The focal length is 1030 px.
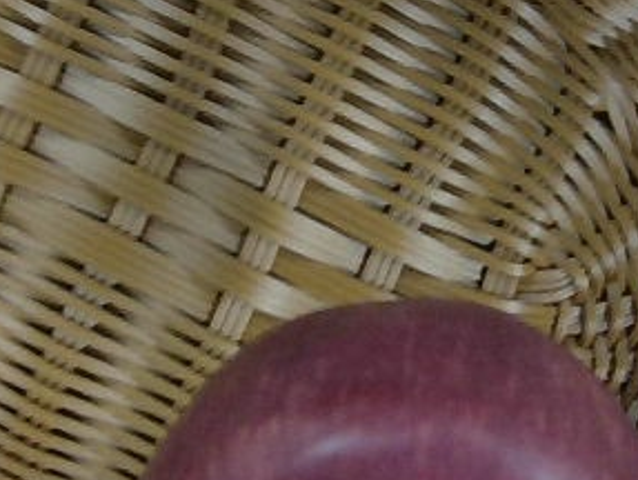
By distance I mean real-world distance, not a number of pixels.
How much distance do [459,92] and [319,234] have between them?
0.146ft

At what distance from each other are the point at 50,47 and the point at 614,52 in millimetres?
123

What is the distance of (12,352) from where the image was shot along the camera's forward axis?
237 mm

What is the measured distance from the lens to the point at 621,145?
226 mm

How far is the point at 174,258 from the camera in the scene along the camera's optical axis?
23.4 centimetres

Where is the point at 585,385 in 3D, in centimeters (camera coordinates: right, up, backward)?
(3.2, -1.8, -12.6)

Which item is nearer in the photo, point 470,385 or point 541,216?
point 470,385

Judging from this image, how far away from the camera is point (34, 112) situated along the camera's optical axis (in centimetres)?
22.7

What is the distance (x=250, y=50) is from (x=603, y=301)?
0.10 m

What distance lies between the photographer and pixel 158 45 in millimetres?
229

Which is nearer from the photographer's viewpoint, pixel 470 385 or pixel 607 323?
pixel 470 385

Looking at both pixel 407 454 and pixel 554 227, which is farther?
pixel 554 227

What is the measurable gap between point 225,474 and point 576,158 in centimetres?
13.8

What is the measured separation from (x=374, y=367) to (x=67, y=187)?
13.1cm

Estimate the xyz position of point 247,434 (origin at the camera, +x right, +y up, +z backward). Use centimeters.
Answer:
(-0.8, -2.2, -11.9)

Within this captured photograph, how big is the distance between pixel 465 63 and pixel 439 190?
1.14 inches

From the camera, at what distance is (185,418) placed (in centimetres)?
13.0

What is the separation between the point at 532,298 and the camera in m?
0.23

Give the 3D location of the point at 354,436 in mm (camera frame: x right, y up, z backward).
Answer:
(4, -21, -115)

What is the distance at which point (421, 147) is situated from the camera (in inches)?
9.02

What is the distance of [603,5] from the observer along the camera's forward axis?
0.691 feet
